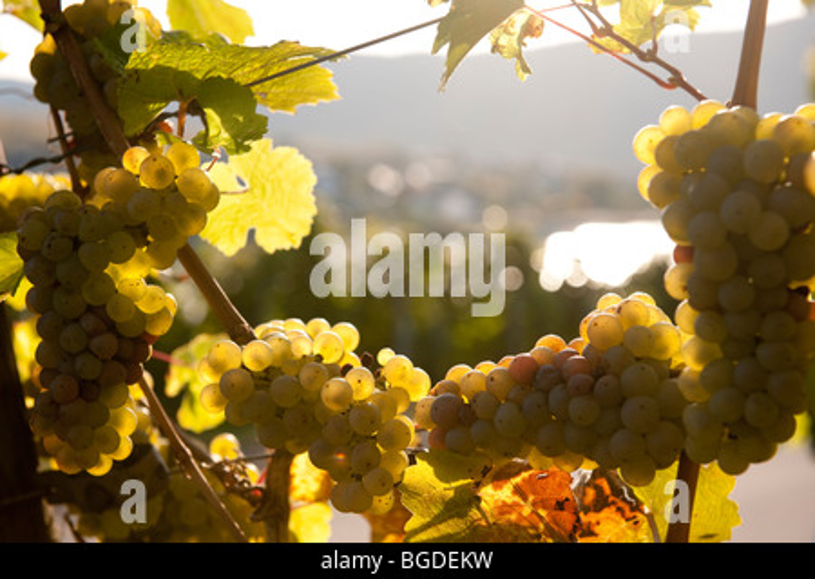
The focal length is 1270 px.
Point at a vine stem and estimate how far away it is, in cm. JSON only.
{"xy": [189, 462], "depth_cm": 59.2}
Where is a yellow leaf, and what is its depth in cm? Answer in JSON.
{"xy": [263, 199], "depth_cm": 67.6}
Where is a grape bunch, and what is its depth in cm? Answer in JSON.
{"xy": [105, 295], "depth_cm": 52.1}
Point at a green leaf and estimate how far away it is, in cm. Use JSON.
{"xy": [218, 62], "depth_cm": 54.8}
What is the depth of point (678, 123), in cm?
47.2
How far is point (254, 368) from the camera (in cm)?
52.9
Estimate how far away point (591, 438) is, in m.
0.487
